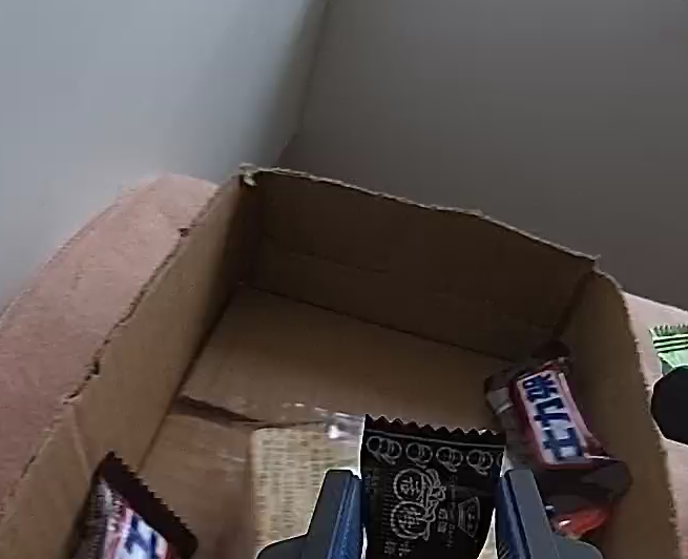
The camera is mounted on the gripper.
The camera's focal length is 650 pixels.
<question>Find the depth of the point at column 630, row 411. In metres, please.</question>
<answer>0.21</answer>
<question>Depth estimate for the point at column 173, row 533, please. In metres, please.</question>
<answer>0.18</answer>
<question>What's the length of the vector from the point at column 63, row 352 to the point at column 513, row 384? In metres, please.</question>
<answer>0.18</answer>
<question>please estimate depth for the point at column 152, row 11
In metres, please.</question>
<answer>0.30</answer>
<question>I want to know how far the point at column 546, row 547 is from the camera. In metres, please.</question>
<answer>0.09</answer>
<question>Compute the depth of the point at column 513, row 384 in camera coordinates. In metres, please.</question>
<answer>0.25</answer>
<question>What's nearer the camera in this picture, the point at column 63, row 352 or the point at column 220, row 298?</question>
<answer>point at column 63, row 352</answer>
